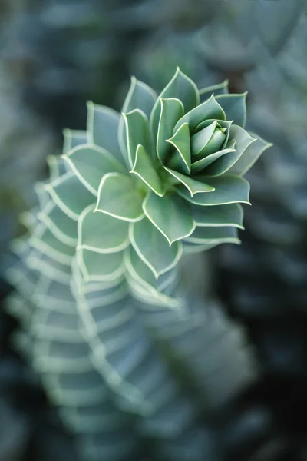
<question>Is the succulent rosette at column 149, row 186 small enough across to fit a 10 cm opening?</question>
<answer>yes</answer>
